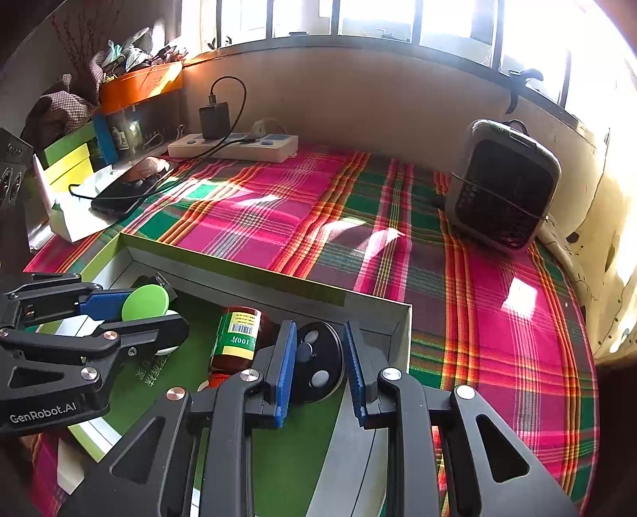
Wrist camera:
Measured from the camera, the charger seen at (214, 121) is 14 inches away.
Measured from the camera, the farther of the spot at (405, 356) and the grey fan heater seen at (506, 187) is the grey fan heater seen at (506, 187).
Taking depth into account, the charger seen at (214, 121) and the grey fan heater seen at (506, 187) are 17 inches apart.
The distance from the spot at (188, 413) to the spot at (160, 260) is 6 inches.
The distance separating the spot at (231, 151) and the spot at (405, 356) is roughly 15 inches.
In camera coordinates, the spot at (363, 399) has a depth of 3 inches.
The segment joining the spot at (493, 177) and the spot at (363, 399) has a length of 9 inches.
